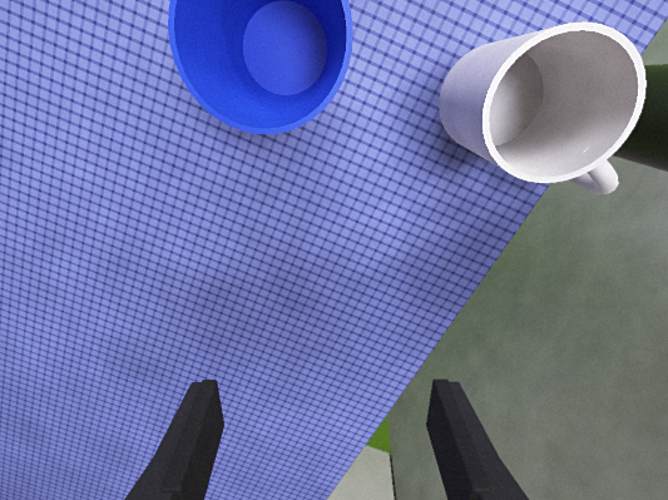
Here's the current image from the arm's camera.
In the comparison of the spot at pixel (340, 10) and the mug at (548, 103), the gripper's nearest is the spot at pixel (340, 10).
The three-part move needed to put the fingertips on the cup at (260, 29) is 4.2 centimeters to the left, 12.5 centimeters up and 18.7 centimeters forward.
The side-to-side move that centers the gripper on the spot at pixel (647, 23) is 20.0 centimeters to the right.
